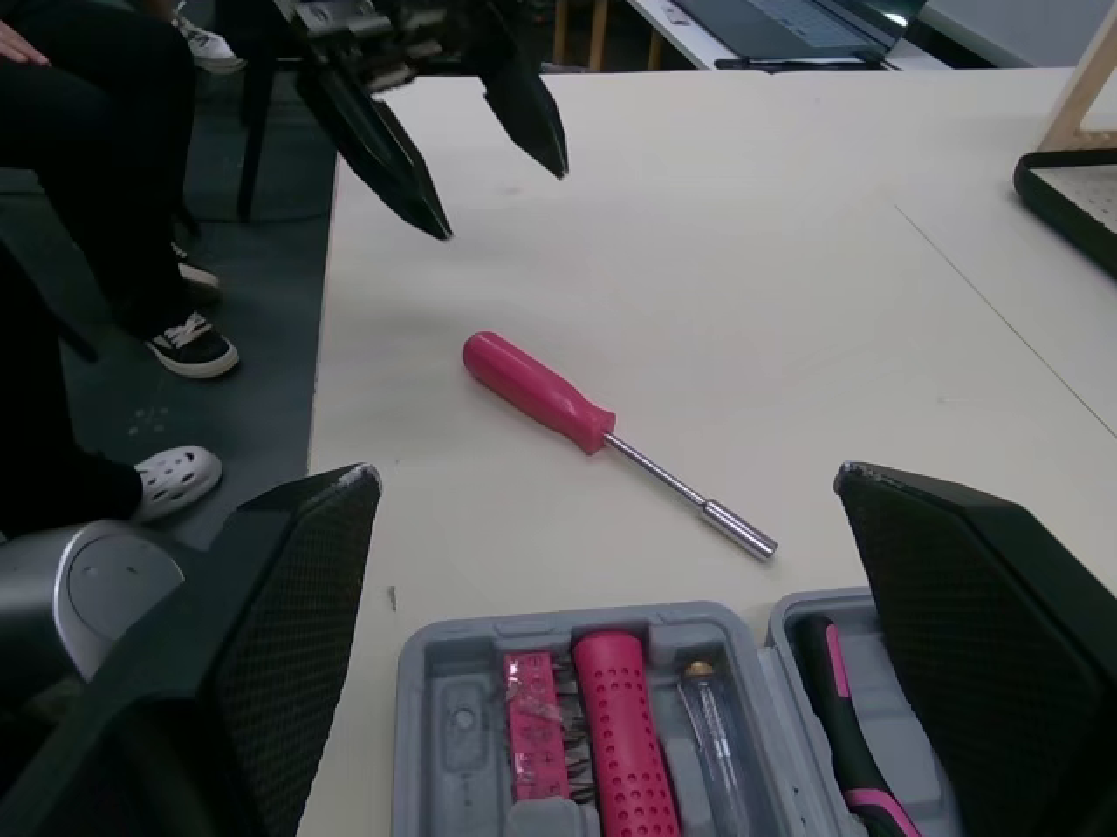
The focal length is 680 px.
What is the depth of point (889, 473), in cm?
9.2
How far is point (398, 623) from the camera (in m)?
0.254
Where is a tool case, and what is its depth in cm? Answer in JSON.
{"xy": [952, 618], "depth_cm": 7.5}
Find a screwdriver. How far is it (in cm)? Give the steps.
Location: (494, 361)
Edges: (466, 344), (776, 550)
Apparent size = √((776 - 466)² + (550 - 344)²) = 372 px
Physical size ≈ 17.1 cm
Depth = focal length · physical size / apparent size = 680 · 17.1 / 372 = 31.3 cm
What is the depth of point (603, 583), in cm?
26.8
